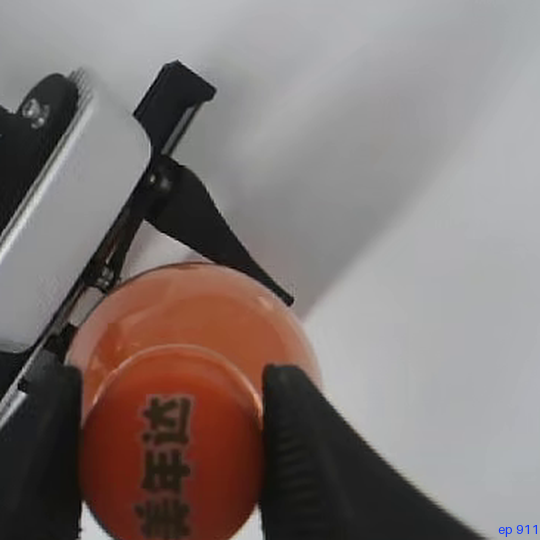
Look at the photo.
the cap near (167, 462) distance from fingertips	1.2cm.
